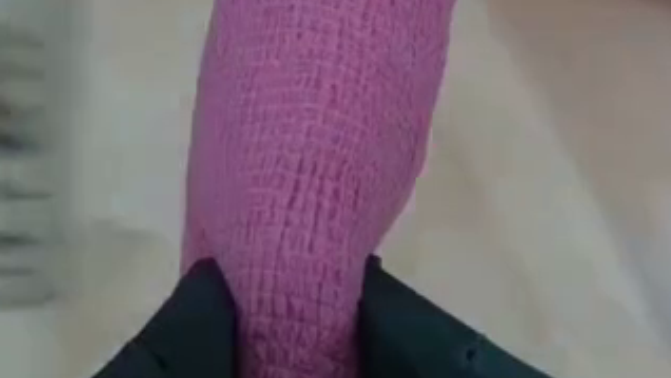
The depth of the pink tube at (317, 153) is 10.1 cm.
The segment joining the point at (68, 248) and the pink tube at (317, 153) has a length of 17.3 cm.
The z-distance from the camera to the point at (53, 163) is 26.2 cm.
The segment joining the point at (7, 248) and the point at (218, 273) has a length of 17.6 cm.
Along the camera's viewing axis, the point at (112, 290) is 23.6 cm out.
